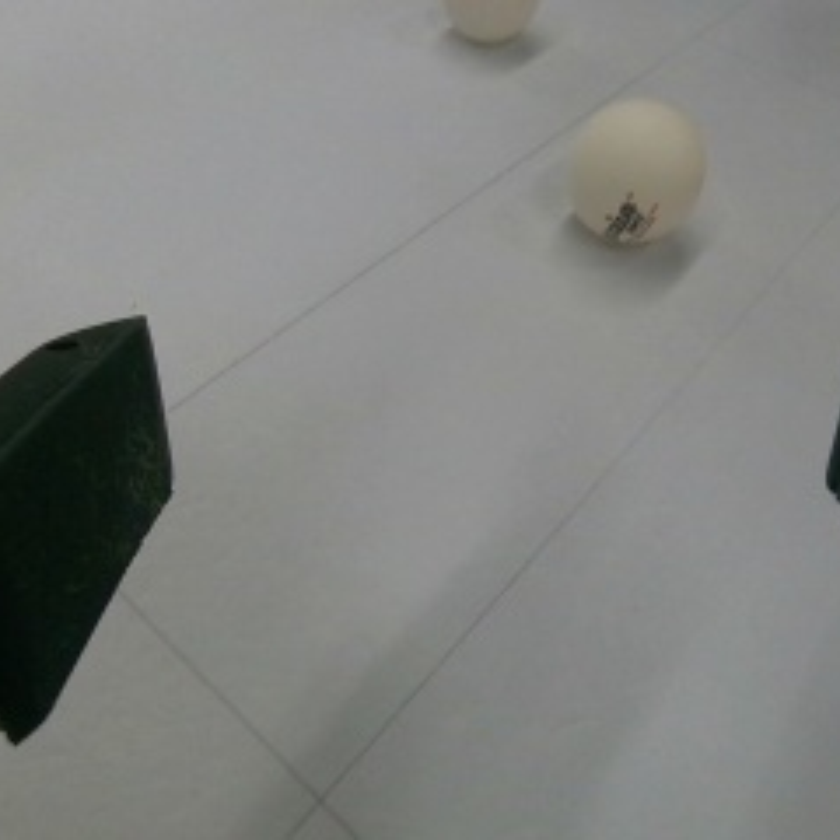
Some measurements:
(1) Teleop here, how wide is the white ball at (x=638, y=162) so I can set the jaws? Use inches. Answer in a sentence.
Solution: The white ball at (x=638, y=162) is roughly 1.5 in across.
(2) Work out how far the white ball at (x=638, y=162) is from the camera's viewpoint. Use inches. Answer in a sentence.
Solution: From where the picture was taken, the white ball at (x=638, y=162) is about 8.1 in away.
